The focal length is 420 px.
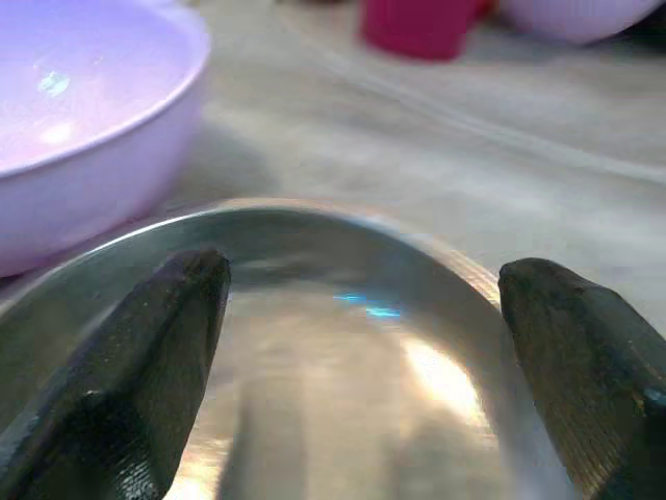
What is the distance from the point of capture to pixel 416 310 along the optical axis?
136 millimetres

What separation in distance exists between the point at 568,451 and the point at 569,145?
0.210 meters

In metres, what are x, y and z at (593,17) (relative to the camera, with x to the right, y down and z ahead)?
(0.201, -0.174, 0.321)

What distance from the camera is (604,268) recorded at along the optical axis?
0.560 ft

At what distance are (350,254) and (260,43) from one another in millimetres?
223

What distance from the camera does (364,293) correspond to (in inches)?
5.54

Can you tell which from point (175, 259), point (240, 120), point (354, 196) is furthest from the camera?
point (240, 120)

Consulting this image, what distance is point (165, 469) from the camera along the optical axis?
0.066m

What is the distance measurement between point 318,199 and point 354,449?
0.105 meters

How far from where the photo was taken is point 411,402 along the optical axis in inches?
4.84

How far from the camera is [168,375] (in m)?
0.065

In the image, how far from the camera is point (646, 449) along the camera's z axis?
5.6 cm

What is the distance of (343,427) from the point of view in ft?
0.382

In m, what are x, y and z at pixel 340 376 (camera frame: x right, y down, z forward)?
(0.003, 0.040, 0.127)

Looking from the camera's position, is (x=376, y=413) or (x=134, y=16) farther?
(x=134, y=16)

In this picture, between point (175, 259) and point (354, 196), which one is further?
point (354, 196)

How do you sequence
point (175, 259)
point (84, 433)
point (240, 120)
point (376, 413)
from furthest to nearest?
point (240, 120)
point (376, 413)
point (175, 259)
point (84, 433)

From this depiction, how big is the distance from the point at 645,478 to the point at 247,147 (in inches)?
7.52

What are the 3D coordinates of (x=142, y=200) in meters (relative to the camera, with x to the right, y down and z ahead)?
(-0.063, -0.015, 0.140)

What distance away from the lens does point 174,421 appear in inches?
2.67

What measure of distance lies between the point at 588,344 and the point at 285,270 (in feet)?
0.313

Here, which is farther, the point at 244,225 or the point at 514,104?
the point at 514,104

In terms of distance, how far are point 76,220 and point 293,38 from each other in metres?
0.243
